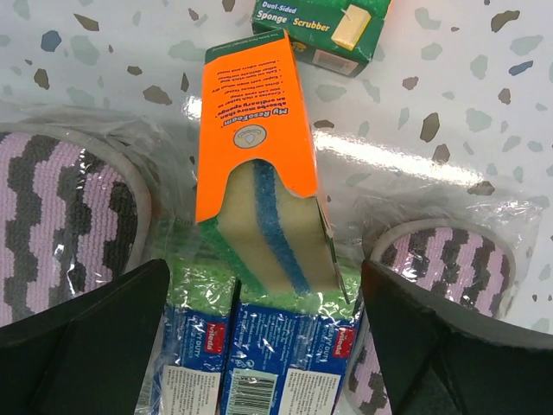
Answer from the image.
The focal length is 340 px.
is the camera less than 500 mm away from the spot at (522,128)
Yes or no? yes
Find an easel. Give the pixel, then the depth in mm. no easel visible
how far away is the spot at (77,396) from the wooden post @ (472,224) no wooden post in view
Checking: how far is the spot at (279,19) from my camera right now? 180 mm
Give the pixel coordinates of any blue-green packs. (259,354)
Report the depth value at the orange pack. 134 mm
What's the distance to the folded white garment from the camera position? no folded white garment visible
